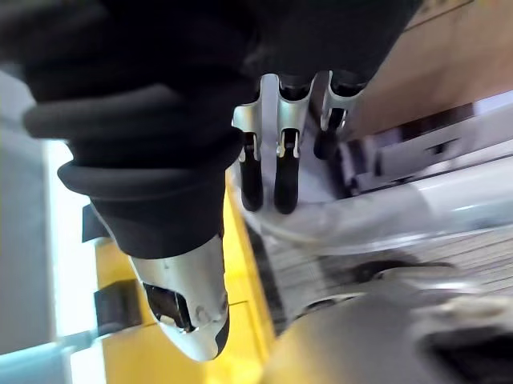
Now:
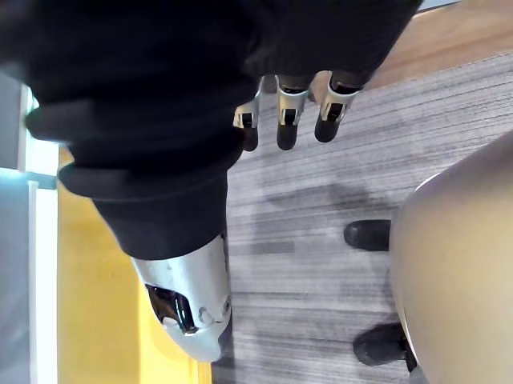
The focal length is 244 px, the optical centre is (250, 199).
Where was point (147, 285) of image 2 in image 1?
on the gripper
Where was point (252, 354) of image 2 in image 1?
out of view
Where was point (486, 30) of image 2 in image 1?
out of view
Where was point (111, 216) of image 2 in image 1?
on the gripper
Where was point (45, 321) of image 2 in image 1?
out of view
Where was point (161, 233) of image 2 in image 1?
on the gripper
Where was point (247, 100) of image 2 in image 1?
on the gripper
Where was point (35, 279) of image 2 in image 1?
out of view
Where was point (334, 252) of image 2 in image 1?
out of view
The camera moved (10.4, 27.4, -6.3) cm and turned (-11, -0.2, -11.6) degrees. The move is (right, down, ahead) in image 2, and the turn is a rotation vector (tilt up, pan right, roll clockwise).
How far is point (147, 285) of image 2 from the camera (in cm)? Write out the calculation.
Same point in image 1: it moves with the camera, so can't triangulate
Depth ≈ 8.4 cm
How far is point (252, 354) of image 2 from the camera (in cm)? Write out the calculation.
Same point in image 1: out of view, so can't triangulate
Depth ≈ 63.9 cm
